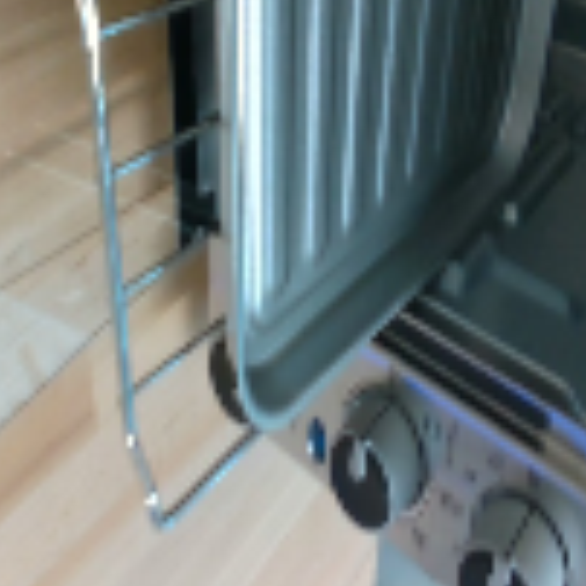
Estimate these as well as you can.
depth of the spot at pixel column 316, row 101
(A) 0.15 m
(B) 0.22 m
B
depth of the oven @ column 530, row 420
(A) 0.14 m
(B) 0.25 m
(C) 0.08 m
B
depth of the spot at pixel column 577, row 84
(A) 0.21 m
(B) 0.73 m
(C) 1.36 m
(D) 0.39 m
D
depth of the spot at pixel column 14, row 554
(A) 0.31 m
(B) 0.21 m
A
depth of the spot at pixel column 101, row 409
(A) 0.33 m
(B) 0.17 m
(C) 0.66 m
A
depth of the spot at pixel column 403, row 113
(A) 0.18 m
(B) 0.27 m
B
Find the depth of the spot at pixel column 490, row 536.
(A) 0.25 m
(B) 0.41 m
A
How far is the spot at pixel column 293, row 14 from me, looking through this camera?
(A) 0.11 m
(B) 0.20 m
B
